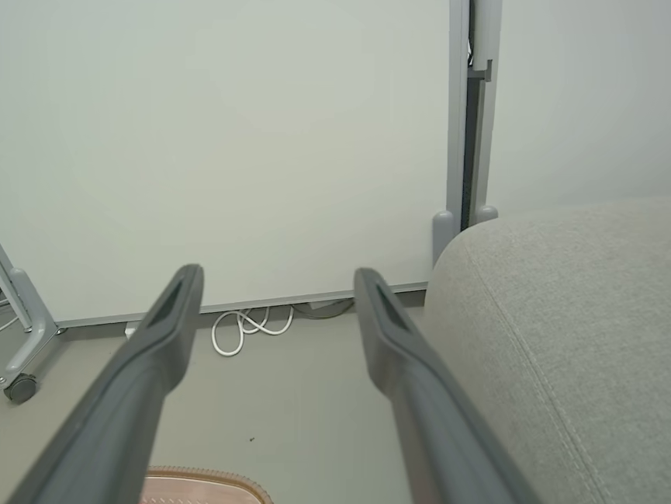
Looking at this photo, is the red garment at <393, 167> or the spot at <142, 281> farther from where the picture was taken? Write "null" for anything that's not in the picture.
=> null
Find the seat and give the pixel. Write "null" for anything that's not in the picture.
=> <626, 331>
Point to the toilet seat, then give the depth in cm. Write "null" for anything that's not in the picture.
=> null
